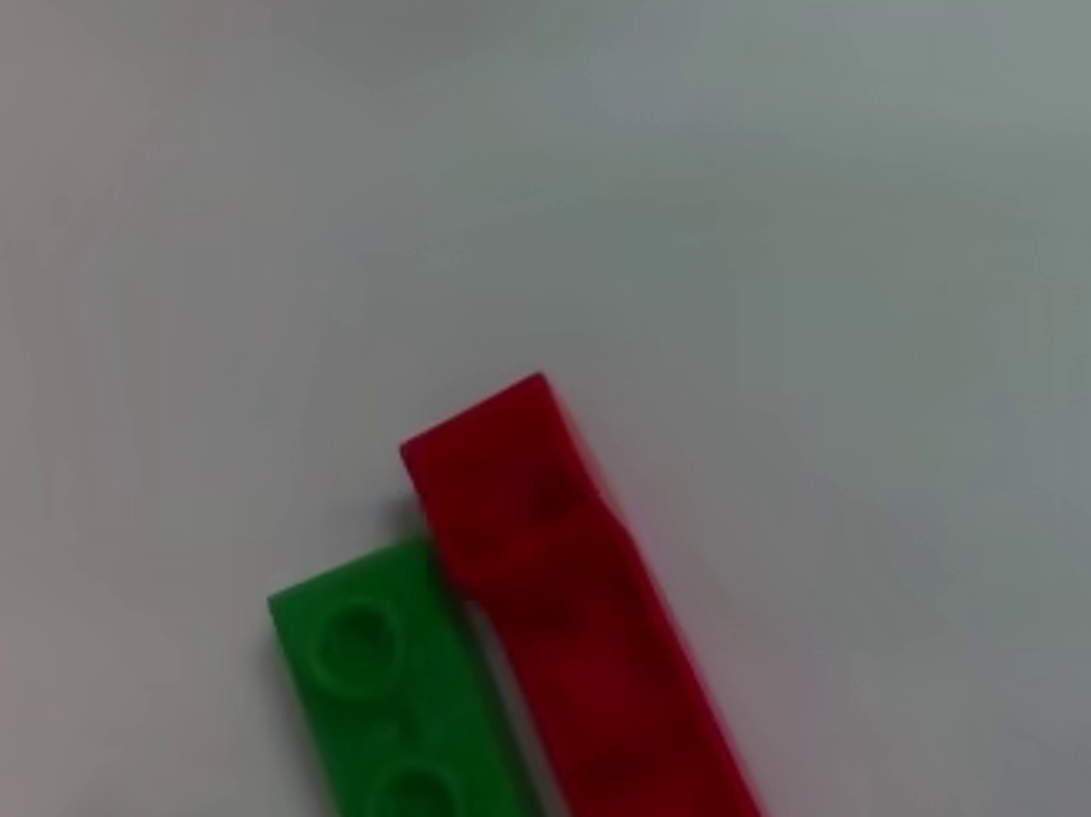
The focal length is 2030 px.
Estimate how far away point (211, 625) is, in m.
0.19
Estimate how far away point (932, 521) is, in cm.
19.2
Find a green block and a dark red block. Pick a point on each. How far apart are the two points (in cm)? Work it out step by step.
Green block: pixel (405, 731), depth ≈ 18.1 cm
Dark red block: pixel (585, 695), depth ≈ 18.2 cm
Gap across the image ≈ 1.6 cm
Depth gap = 18.2 − 18.1 = 0.1 cm
Total distance = √(gap across the image² + depth gap²) = √(1.6² + 0.1²) = 1.6 cm
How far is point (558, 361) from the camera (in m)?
0.20
